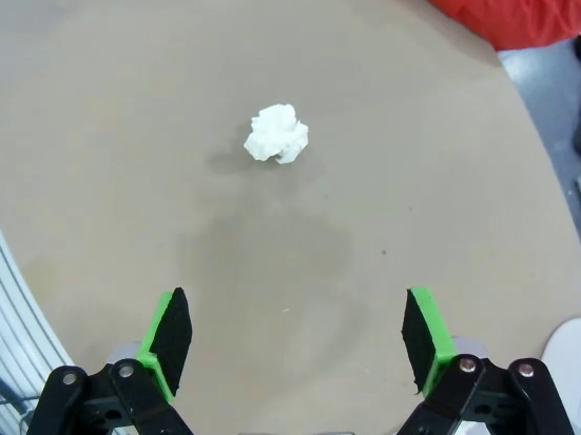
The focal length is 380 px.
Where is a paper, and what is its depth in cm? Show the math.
Location: (277, 135)
Endpoints: (258, 115), (296, 158)
Size in pixels = sqrt((296 - 258)^2 + (158 - 115)^2) = 57 px
Actual size: about 5.1 cm
Distance = focal length * actual size / size in pixels = 380 * 5.1 / 57 = 34.0 cm
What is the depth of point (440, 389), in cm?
8.1
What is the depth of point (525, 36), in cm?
36.6
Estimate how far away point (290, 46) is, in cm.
37.1
